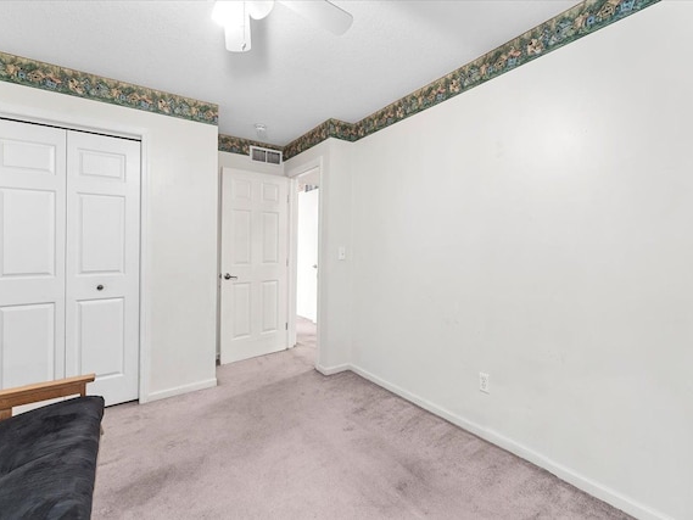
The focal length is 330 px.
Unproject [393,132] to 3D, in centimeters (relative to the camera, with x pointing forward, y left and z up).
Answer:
(280, -40, 108)

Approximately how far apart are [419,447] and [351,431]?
452 millimetres

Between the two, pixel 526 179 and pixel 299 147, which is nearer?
pixel 526 179

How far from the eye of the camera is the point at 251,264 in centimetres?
372

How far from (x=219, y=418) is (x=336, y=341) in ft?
4.04

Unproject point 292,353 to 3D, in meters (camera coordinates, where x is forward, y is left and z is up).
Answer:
(3.86, 0.62, -1.08)

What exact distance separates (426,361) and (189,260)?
6.82 feet

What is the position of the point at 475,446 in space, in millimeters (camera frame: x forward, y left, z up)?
(2035, -795, -1145)

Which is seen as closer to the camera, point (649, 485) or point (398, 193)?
point (649, 485)

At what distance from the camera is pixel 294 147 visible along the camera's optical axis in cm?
381

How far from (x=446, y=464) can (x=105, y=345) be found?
8.28ft

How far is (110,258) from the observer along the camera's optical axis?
2.55 meters

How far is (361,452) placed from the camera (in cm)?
198

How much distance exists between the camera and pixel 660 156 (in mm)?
1408

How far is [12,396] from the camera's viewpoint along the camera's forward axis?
140 centimetres

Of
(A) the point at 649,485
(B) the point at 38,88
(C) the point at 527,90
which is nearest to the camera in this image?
(A) the point at 649,485

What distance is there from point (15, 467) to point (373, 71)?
260 cm

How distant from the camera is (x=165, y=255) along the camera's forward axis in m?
2.69

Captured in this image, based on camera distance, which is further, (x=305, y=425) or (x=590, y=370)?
(x=305, y=425)

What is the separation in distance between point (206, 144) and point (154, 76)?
1.90 feet

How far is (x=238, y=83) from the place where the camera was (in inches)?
97.9

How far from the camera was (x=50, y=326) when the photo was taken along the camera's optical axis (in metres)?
2.37

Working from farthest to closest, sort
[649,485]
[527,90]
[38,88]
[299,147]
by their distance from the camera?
1. [299,147]
2. [38,88]
3. [527,90]
4. [649,485]
